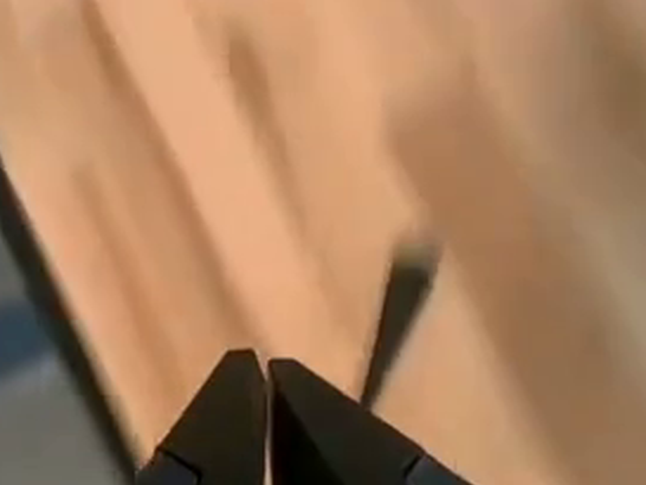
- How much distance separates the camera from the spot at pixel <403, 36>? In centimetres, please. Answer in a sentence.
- The estimated depth of the spot at pixel <403, 36> from the camera is 29.7 cm.
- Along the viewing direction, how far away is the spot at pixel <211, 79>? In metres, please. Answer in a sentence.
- Measured from the camera, the spot at pixel <211, 79> is 0.329 m away.
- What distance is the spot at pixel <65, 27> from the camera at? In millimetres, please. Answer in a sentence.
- The spot at pixel <65, 27> is at a depth of 352 mm.
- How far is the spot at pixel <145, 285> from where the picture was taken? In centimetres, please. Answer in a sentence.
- The range from the camera to the spot at pixel <145, 285> is 36.1 cm.
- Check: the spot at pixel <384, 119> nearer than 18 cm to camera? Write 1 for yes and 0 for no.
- 0
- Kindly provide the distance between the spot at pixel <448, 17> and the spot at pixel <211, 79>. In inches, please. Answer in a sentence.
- The vector from the spot at pixel <448, 17> to the spot at pixel <211, 79> has a length of 4.0 in.
